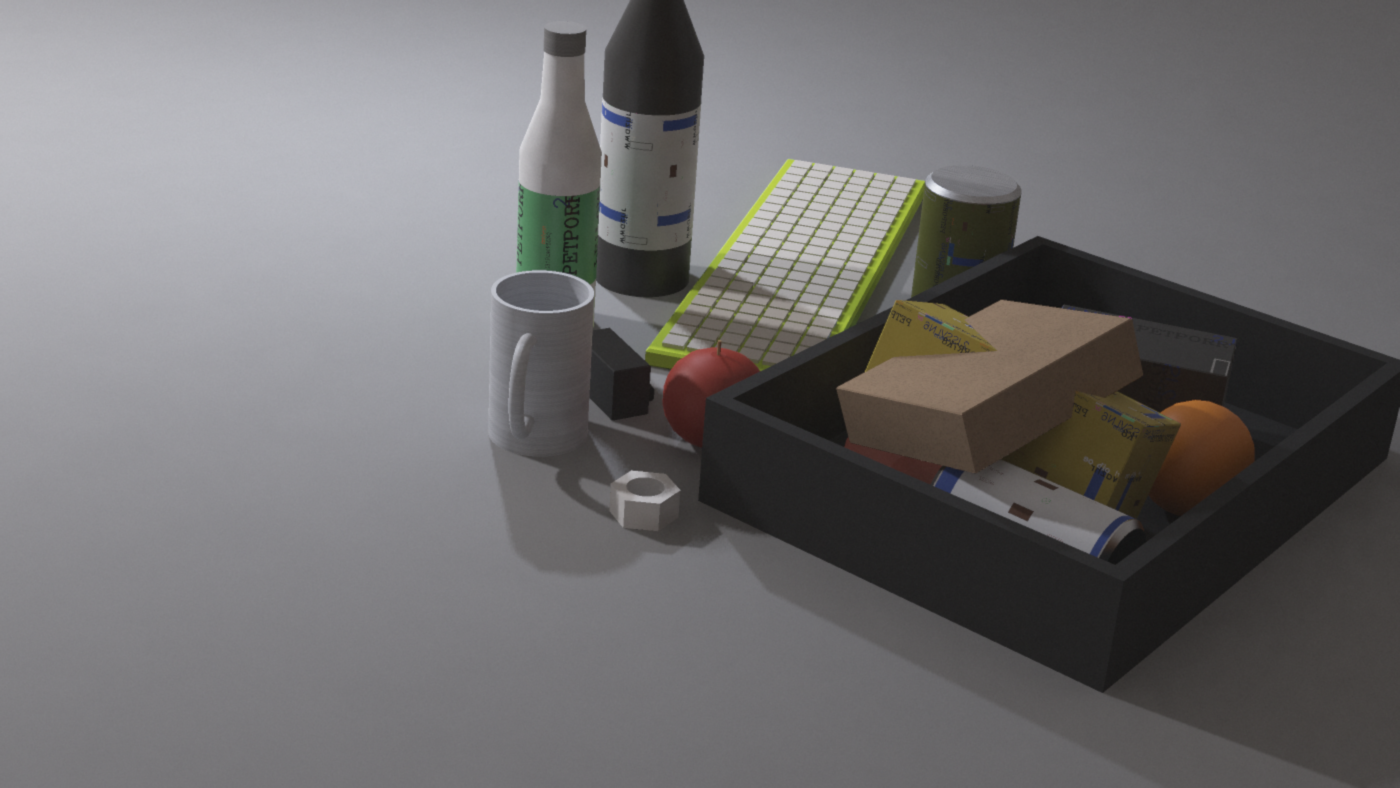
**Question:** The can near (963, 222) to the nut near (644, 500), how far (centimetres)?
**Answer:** approximately 41 centimeters

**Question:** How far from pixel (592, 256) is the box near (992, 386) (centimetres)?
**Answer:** approximately 40 centimeters

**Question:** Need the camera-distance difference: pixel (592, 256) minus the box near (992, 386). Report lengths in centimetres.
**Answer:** approximately 29 centimeters

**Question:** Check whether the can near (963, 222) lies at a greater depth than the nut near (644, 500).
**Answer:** yes

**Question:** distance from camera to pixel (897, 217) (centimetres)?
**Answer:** approximately 175 centimeters

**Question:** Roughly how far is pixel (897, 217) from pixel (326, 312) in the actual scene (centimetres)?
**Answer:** approximately 51 centimeters

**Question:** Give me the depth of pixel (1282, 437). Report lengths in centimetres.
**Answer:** approximately 145 centimeters

